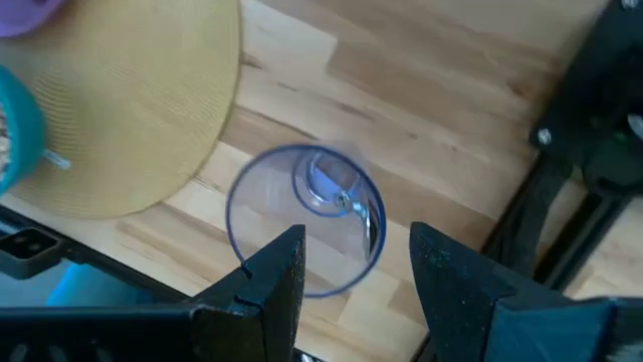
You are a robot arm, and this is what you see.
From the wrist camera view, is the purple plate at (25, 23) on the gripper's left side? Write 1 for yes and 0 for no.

1

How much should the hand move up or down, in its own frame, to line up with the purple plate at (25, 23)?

8.7 centimeters up relative to the gripper axis.

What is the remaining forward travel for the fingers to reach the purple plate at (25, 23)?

The purple plate at (25, 23) is 23.3 centimeters ahead.

